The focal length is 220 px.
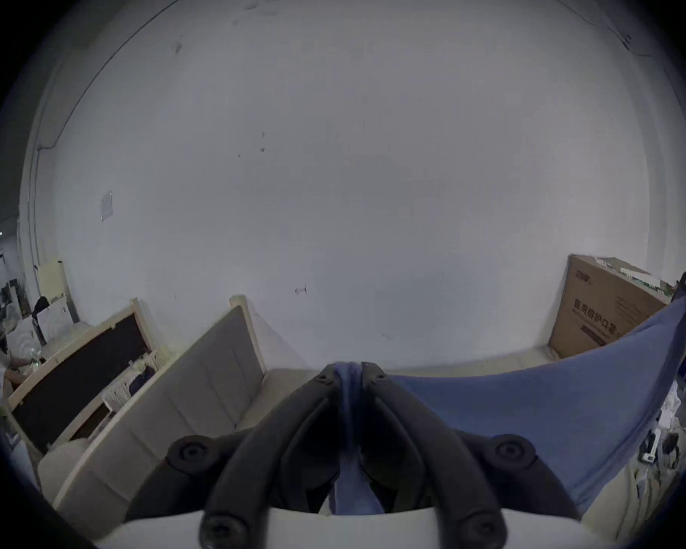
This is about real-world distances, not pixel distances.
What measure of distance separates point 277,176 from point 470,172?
2.237 feet

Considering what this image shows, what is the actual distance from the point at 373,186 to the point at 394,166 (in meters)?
0.097

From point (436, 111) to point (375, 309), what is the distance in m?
0.768

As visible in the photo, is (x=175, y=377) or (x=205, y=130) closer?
(x=175, y=377)

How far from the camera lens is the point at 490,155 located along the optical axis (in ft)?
1.904

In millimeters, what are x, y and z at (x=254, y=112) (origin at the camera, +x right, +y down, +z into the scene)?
(-341, -611, 630)

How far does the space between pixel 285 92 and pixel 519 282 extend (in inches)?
47.26

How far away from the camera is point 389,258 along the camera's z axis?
0.757 metres

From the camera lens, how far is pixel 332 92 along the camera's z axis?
1.920 ft

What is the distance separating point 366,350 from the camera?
0.889m

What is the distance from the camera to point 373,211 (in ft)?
2.331

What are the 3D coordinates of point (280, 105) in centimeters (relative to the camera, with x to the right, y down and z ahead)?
(-23.3, -61.6, 61.5)

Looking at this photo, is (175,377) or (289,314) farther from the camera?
(289,314)

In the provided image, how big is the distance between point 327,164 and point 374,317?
0.591 metres

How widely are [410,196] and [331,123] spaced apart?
372mm

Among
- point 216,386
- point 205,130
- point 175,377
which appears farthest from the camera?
point 205,130

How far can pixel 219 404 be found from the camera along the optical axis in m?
0.568

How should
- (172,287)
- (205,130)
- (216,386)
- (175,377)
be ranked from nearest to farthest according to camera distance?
(175,377), (216,386), (205,130), (172,287)

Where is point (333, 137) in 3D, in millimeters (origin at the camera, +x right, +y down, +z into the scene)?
(-36, -465, 642)

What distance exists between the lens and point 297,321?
0.878 meters

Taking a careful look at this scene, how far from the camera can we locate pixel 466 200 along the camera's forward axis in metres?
0.652

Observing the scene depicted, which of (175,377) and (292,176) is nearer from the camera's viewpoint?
(175,377)

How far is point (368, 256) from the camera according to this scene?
0.764 meters
